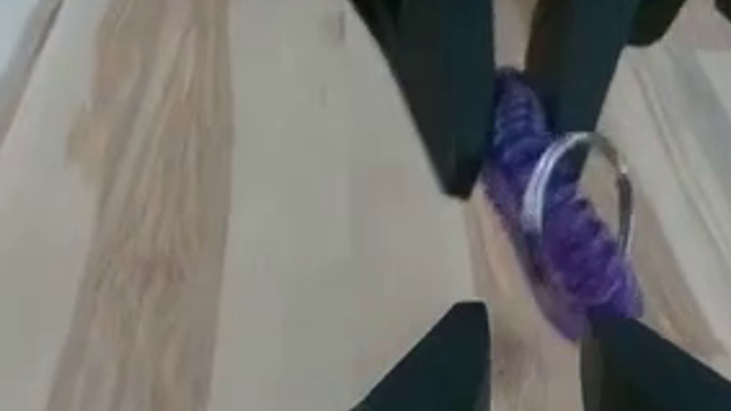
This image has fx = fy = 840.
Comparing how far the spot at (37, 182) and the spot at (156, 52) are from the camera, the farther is the spot at (156, 52).
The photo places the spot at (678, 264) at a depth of 30.5 cm.
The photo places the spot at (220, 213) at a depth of 31.5 cm.
